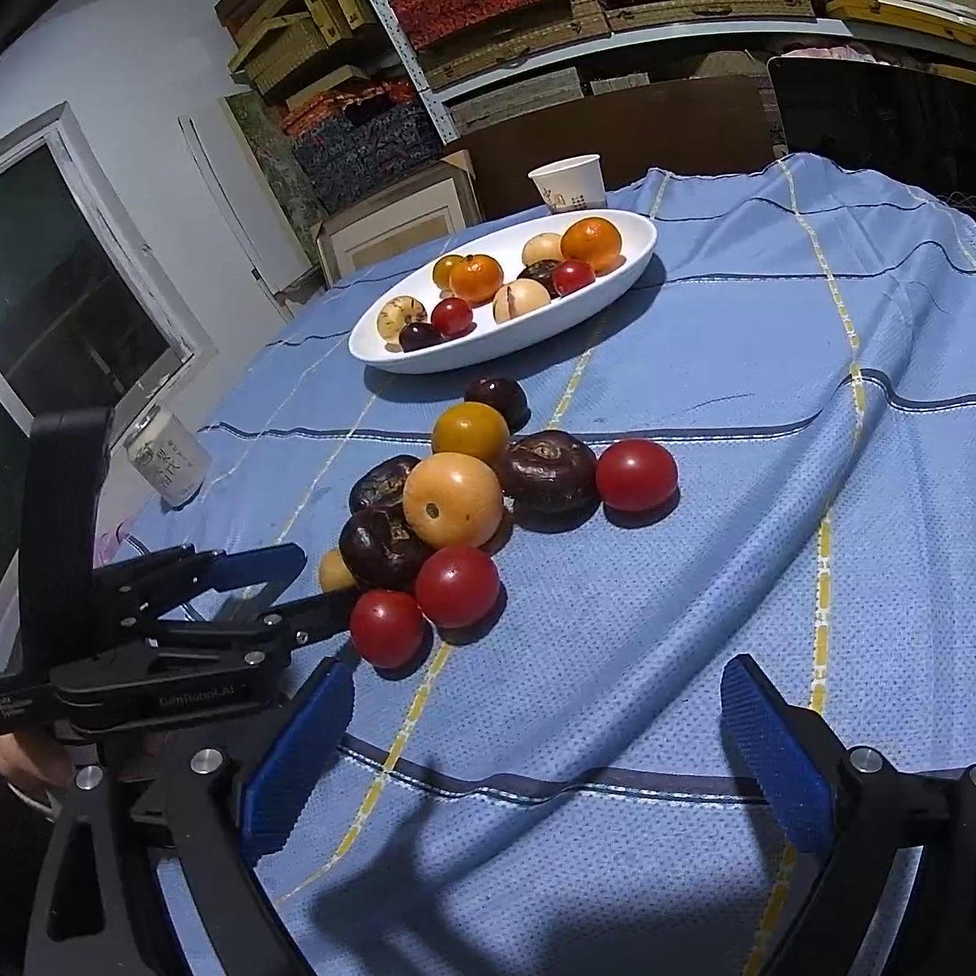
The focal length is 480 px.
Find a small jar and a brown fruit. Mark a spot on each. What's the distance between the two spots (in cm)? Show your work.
Small jar: at (168, 455), depth ≈ 34.3 cm
Brown fruit: at (550, 472), depth ≈ 18.8 cm
Offset in the image plane ≈ 35.3 cm
Depth offset = 34.3 − 18.8 = 15.5 cm
Distance = √(offset in the image plane² + depth offset²) = √(35.3² + 15.5²) = 38.6 cm
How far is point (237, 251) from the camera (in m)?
1.14
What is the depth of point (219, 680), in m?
0.12
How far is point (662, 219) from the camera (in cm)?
39.7
